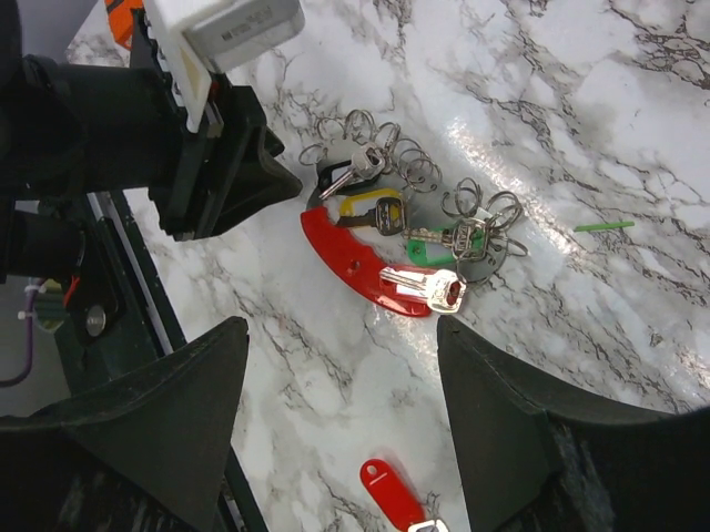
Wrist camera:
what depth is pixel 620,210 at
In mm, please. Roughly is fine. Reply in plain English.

It's 226 mm away.

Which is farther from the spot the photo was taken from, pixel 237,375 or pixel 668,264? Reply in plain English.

The more distant is pixel 668,264.

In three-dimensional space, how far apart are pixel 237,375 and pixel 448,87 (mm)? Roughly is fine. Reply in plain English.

I'd say 230 mm.

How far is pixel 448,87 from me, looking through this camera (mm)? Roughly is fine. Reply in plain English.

Looks like 281 mm.

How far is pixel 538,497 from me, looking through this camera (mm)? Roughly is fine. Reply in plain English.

The depth is 66 mm.

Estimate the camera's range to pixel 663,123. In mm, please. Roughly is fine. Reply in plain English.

About 222 mm.

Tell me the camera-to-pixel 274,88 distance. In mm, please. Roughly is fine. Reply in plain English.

It's roughly 354 mm from the lens.

